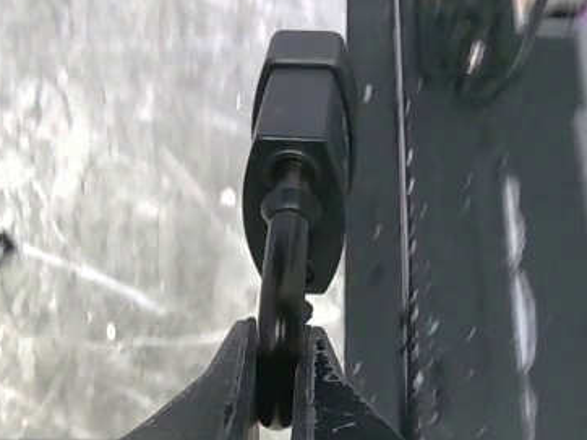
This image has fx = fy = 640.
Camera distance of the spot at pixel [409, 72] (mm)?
434
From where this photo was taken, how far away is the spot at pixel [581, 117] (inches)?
16.6
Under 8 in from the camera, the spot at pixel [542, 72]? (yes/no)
no
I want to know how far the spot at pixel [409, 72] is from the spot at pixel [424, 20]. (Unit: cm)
4.2
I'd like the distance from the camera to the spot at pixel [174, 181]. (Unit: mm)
401
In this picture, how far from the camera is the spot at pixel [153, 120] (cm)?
41.8
